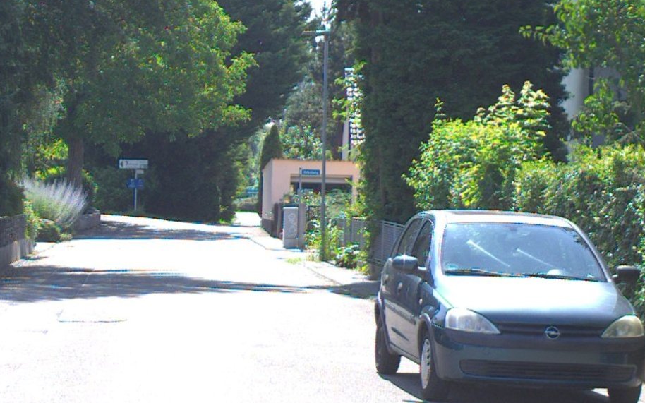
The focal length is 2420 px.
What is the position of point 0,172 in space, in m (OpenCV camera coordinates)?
(-5.17, -0.46, 38.67)

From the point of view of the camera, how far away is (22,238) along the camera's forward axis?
148 feet

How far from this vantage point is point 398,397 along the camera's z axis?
58.9ft

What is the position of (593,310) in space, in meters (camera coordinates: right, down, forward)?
(1.96, 0.78, 17.59)

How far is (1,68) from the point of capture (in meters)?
40.5

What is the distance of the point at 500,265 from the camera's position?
20.4 meters

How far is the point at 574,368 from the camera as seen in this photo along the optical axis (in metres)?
17.5

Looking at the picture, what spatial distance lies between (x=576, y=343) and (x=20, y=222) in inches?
1111

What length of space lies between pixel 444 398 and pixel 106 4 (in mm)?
25958

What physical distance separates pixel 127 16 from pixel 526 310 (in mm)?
26486

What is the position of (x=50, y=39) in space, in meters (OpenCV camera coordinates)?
(-5.01, -2.98, 44.43)

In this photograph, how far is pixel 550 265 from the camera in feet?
64.6

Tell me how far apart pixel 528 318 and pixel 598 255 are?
91.0 inches

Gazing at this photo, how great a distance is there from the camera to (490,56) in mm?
42873

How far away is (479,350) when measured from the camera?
57.0 feet

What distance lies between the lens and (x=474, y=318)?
17.7m
